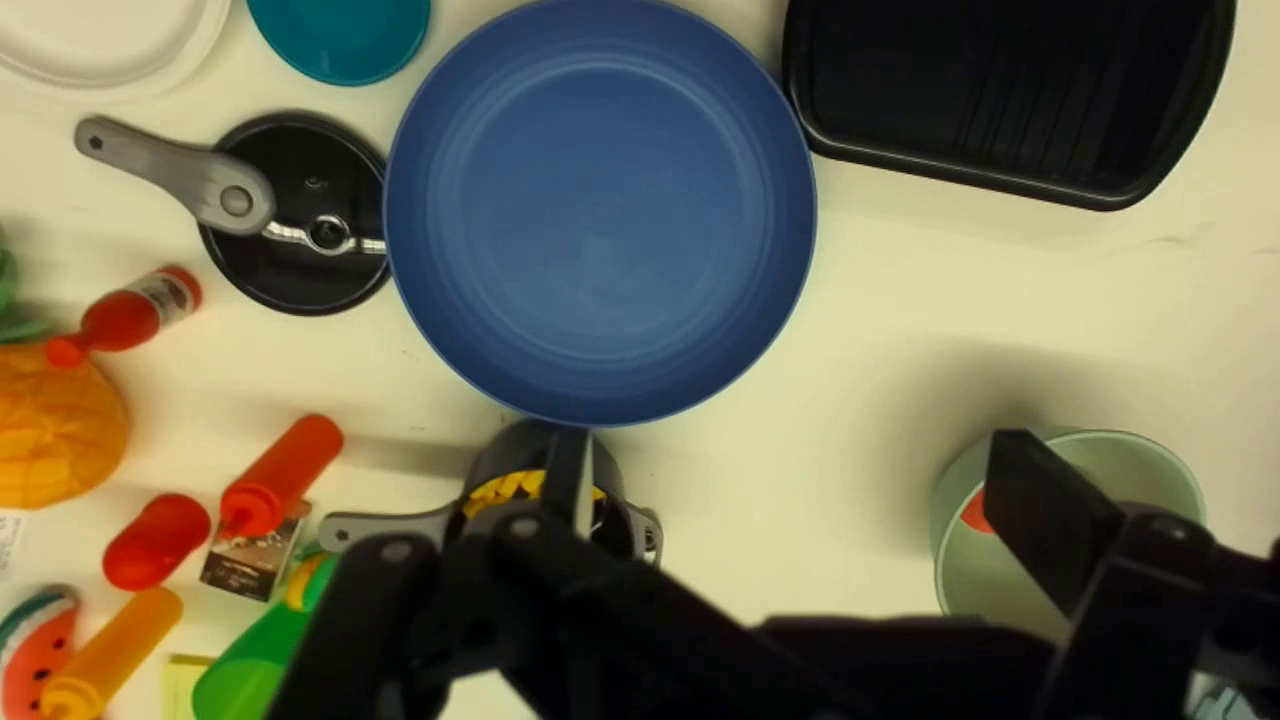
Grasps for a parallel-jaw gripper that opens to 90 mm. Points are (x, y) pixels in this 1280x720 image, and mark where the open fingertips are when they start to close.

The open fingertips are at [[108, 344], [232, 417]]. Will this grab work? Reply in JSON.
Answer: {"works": false, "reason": "finger_hits_object"}

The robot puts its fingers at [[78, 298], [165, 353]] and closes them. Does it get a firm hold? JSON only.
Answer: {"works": true}

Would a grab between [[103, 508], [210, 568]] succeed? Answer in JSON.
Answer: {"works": true}

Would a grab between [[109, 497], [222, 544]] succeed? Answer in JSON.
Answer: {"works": false, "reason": "slips"}

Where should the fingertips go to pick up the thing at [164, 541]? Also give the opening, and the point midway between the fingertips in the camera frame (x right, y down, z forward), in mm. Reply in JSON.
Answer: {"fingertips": [[137, 506], [172, 582]], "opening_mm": 59, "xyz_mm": [-321, 119, 483]}

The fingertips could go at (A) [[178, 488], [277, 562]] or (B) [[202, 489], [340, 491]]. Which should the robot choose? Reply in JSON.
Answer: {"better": "B", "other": "slips"}

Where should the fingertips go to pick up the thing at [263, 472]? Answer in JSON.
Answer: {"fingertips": [[260, 445], [287, 523]]}

